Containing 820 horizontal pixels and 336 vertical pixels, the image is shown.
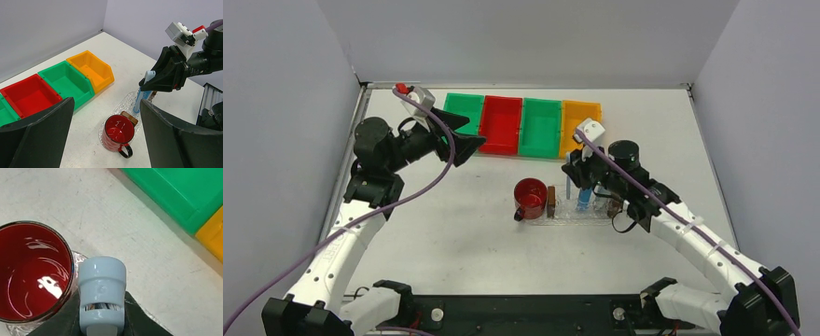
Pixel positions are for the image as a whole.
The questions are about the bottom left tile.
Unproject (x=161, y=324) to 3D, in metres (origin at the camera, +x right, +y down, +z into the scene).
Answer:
(0.052, 0.077, 0.327)

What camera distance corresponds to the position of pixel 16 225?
26.8cm

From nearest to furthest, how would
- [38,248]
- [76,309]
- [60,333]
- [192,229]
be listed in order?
[60,333] → [76,309] → [38,248] → [192,229]

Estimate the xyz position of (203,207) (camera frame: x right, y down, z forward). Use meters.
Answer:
(0.094, -0.045, 0.317)

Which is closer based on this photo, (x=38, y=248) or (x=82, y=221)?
(x=38, y=248)

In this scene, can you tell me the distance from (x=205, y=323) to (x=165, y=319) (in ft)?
0.138

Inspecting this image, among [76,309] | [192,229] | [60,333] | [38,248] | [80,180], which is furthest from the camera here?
[80,180]

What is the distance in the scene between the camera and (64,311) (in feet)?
0.366

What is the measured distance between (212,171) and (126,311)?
0.322 metres

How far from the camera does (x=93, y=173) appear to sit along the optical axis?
15.30 inches

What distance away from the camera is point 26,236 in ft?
0.936

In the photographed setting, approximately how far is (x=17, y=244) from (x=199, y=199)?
0.215 metres

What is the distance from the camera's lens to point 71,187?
1.254 ft

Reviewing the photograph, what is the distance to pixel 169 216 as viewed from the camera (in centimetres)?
36.9

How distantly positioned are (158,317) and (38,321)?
0.448 feet

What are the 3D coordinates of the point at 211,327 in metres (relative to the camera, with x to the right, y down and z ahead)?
(0.106, 0.080, 0.327)

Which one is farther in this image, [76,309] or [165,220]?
[165,220]

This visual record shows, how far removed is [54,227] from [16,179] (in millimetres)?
83

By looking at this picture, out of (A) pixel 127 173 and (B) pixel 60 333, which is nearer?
(B) pixel 60 333

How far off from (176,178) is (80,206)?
0.402 ft

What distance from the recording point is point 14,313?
31.0 centimetres

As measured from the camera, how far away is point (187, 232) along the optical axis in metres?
0.363

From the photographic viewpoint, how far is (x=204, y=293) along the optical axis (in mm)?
339
